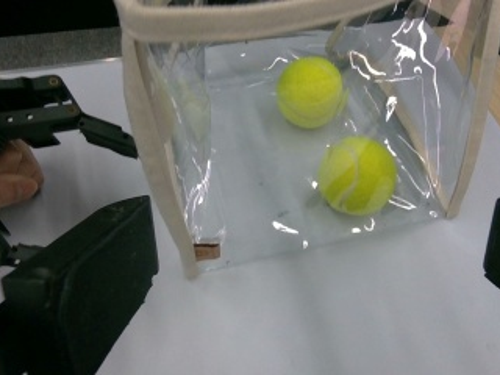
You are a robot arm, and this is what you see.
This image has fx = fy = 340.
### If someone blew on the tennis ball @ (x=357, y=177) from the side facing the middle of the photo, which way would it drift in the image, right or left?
right

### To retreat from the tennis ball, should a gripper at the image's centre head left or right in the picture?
left

